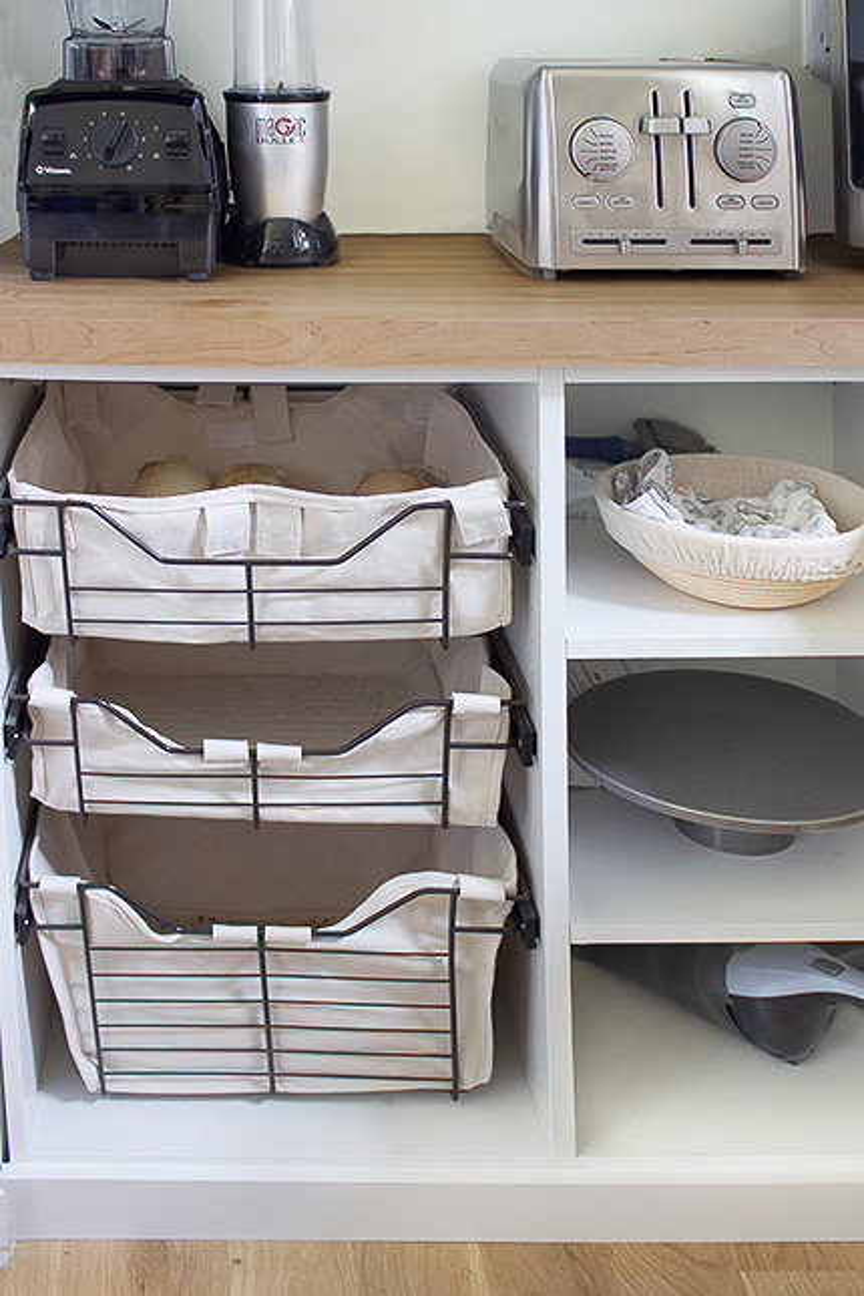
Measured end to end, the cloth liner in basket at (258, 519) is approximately 0.43 m.
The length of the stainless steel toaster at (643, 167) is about 0.28 m.
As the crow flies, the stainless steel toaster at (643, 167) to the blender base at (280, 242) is 0.34 m.
